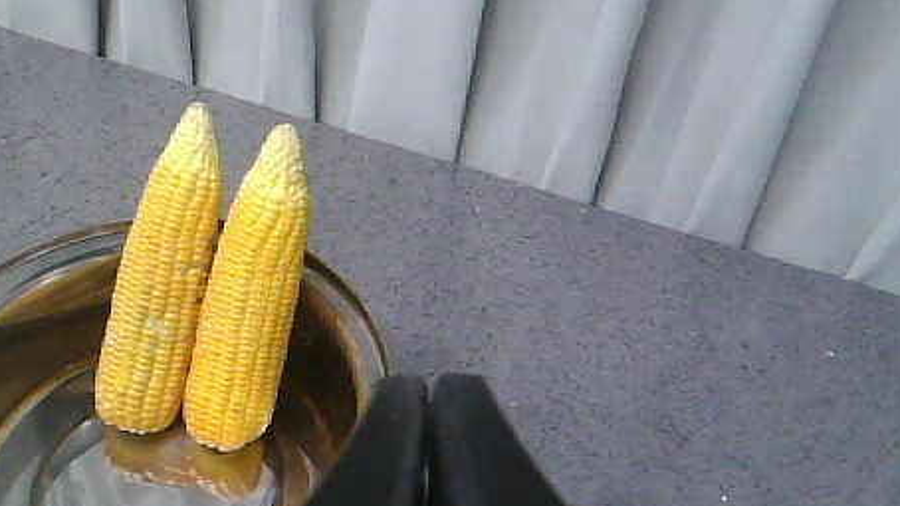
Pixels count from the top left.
### Where should a robot be, left or right of the corn, to push it away from the side edge of the picture it's nearest?
A: left
B: right
A

### If I push the corn from its right side, will it move away from the centre or toward the centre of the photo?
A: away from the centre
B: toward the centre
A

